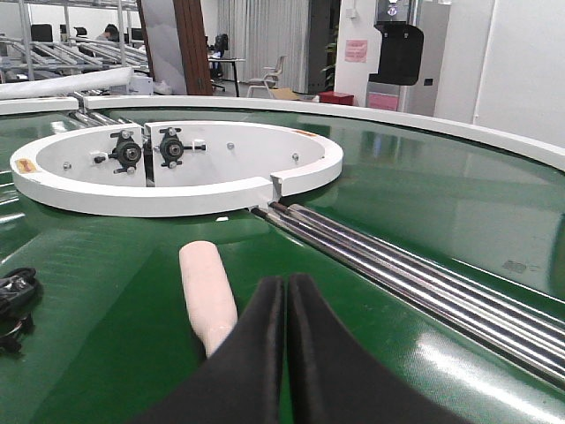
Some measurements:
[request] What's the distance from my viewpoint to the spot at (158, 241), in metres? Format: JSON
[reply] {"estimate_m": 0.570}
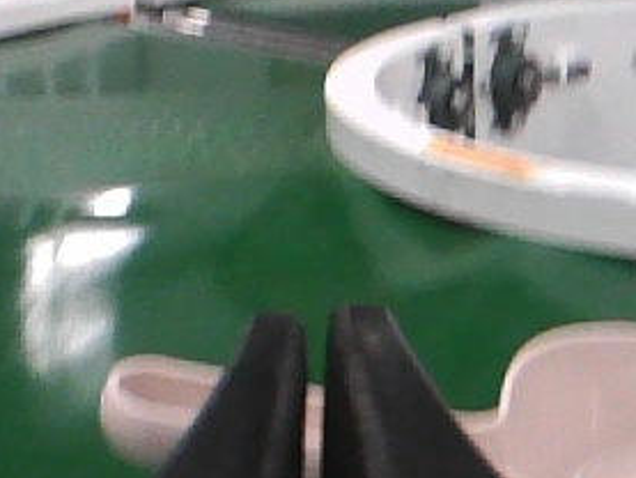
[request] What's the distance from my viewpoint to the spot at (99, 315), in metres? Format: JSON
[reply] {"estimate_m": 0.597}
